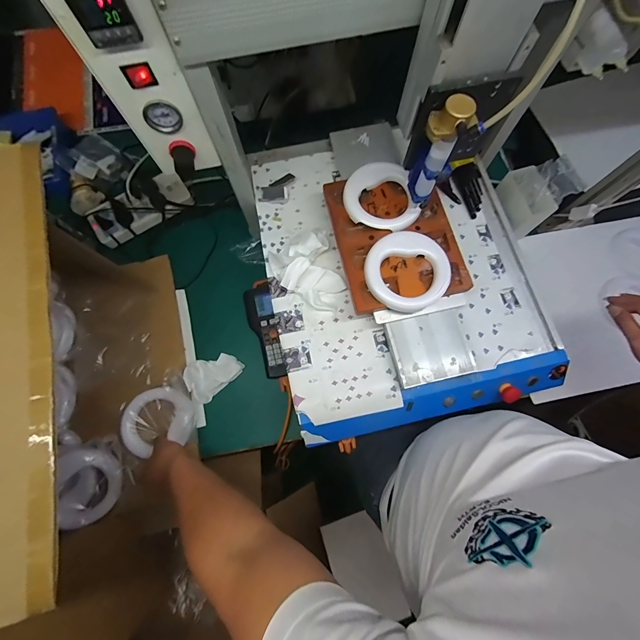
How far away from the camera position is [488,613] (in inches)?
6.83

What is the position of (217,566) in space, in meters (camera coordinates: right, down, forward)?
(-0.104, 0.249, 0.318)

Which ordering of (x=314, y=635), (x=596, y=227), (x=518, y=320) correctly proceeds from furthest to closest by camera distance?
(x=596, y=227), (x=518, y=320), (x=314, y=635)

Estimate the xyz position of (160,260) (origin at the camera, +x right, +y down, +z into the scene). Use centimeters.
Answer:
(-36.3, -13.7, 71.4)

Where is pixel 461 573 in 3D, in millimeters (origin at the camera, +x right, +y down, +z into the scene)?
(95, 169, 208)

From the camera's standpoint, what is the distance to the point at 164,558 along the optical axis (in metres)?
0.601

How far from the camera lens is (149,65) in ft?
1.121

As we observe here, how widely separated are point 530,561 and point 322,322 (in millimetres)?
399

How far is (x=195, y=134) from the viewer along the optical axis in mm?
435

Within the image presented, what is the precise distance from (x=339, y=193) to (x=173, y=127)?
0.268m

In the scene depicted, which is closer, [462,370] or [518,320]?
[462,370]

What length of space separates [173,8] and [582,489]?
1.837 ft

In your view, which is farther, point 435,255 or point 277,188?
point 277,188

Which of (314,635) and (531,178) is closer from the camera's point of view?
(314,635)

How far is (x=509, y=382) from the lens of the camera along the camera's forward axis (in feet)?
1.701

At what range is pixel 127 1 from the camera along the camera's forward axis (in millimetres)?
287

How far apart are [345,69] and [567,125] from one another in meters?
0.645

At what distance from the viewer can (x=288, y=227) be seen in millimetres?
587

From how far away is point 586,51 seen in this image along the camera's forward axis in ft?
1.369

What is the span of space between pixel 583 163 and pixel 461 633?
1198 millimetres

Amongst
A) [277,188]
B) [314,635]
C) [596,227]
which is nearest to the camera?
[314,635]

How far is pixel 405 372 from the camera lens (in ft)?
1.592

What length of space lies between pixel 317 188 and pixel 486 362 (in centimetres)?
44.8
